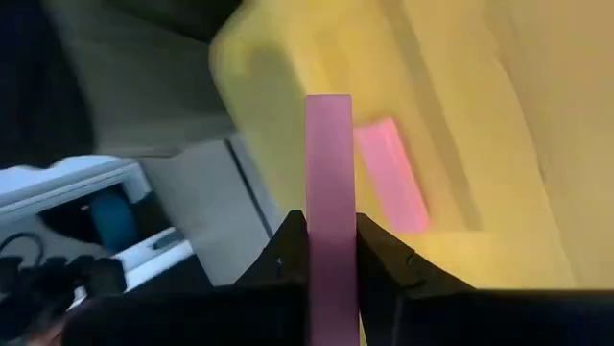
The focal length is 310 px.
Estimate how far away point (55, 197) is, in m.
1.516
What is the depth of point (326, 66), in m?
0.208
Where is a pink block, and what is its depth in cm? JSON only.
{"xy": [329, 153], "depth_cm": 8.6}
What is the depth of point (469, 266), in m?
0.195
